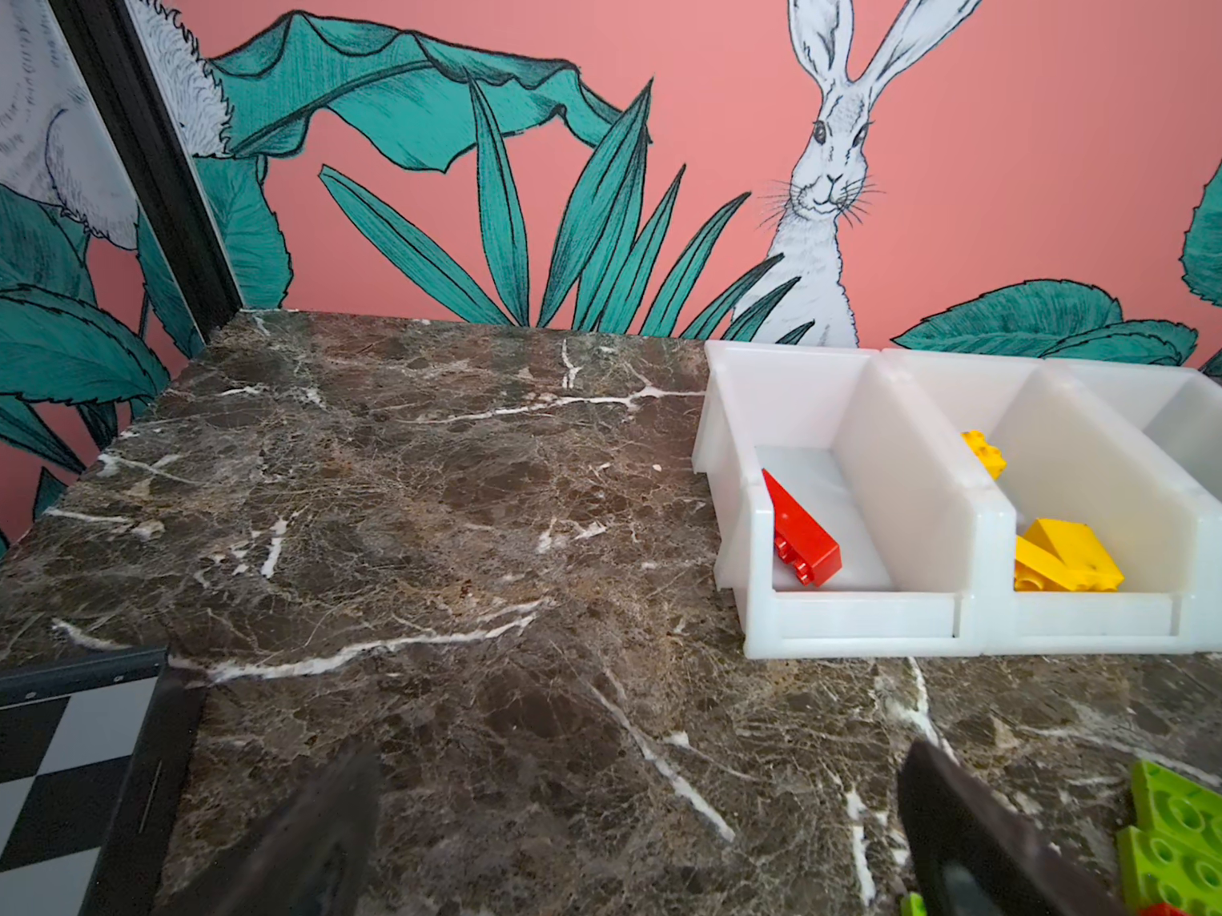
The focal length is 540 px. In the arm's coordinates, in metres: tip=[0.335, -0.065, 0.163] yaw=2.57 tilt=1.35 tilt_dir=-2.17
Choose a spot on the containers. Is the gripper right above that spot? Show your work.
Containers: pixel (861, 619)
Where the gripper would land: below the picture
Error right in the picture ~ 0.124 m
Error up in the picture ~ 0.113 m
Picture right, in the arm's axes = (cos(yaw), sin(yaw)) = (cos(2.57), sin(2.57)) = (-0.841, 0.541)
Picture up, in the arm's axes = (-sin(yaw), cos(yaw)) = (-0.541, -0.841)
Move = error right * picture right + error up * picture up = 0.124 * (-0.841, 0.541) + 0.113 * (-0.541, -0.841) = (-0.165, -0.028) m
New position = tip + move = (0.335, -0.065) + (-0.165, -0.028) = (0.170, -0.093) m
Distance to move = sqrt((-0.165)**2 + (-0.028)**2) = 0.167 m
Lined up (within 0.02 m)? 0.167 >= 0.02, so no
